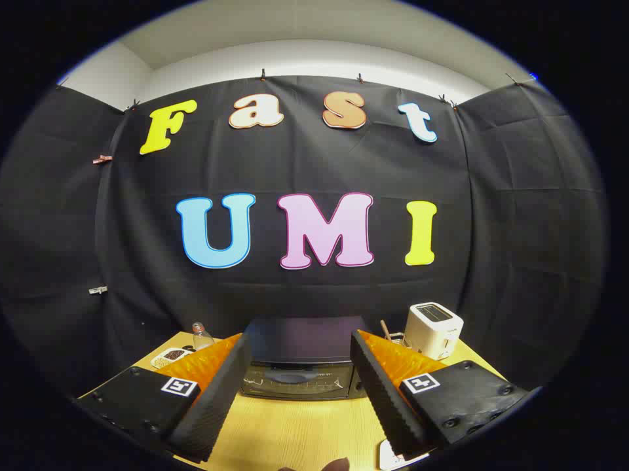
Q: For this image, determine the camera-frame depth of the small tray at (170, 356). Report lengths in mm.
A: 519 mm.
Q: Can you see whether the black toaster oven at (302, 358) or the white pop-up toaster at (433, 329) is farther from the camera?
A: The white pop-up toaster.
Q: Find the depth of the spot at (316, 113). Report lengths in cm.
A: 97.1 cm.
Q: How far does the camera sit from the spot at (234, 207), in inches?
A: 32.7 in.
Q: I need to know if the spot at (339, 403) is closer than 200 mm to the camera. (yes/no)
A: No.
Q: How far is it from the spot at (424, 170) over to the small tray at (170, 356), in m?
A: 1.506 m.
